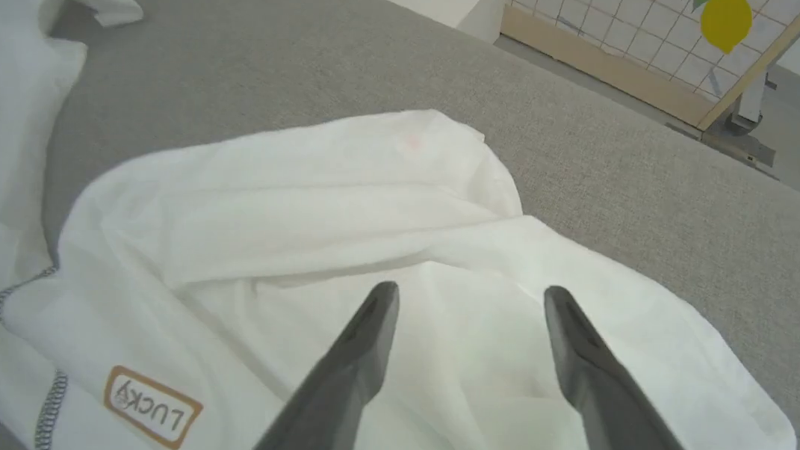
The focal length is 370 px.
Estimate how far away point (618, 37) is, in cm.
67.9
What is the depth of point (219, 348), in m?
0.17
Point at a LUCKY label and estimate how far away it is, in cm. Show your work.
Position in the image: (152, 407)
Edge pixels: (135, 426), (160, 383)
Span in the image = sqrt((160 - 135)^2 + (426 - 383)^2) = 50 px
Physical span ≈ 2.2 cm
Depth = focal length * physical span / span in the image = 370 * 2.2 / 50 = 16.3 cm
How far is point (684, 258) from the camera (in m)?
0.22
